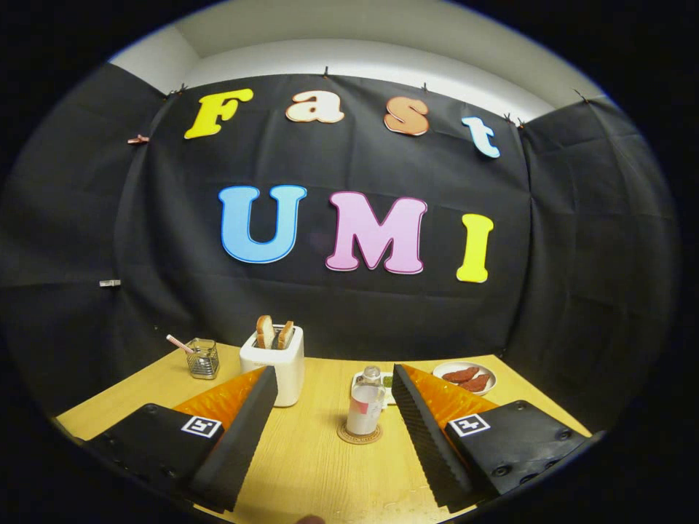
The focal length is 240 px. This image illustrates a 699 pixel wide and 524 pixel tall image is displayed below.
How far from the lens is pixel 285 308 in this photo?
0.79 meters

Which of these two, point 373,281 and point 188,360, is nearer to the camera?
point 188,360

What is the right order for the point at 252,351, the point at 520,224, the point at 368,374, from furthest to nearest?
the point at 520,224
the point at 252,351
the point at 368,374

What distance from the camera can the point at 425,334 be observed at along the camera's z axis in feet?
2.81

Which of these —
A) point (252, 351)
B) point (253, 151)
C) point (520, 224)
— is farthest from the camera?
point (520, 224)

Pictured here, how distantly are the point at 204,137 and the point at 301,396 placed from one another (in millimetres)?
1104

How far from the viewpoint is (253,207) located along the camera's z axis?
0.76 m

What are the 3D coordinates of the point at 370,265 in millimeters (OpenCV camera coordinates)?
(72, 13, 819)

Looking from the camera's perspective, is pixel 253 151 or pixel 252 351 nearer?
pixel 252 351

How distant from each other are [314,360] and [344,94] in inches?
47.98

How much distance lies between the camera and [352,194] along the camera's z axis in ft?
2.64

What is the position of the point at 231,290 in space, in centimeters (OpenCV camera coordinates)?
(-40.7, 10.9, 75.2)

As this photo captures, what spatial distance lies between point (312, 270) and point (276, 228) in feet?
0.68

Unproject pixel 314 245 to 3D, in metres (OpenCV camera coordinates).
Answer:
(-0.116, -0.064, 0.793)

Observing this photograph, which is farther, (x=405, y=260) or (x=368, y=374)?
(x=405, y=260)

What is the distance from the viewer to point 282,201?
30.46 inches

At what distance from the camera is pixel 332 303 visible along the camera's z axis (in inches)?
31.74

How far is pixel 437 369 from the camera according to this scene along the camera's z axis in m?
0.63

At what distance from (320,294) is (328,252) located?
16.4 cm

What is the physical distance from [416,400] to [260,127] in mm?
1016

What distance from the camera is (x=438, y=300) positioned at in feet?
2.82

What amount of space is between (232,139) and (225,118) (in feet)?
0.51

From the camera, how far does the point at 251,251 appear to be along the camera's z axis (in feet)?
2.51
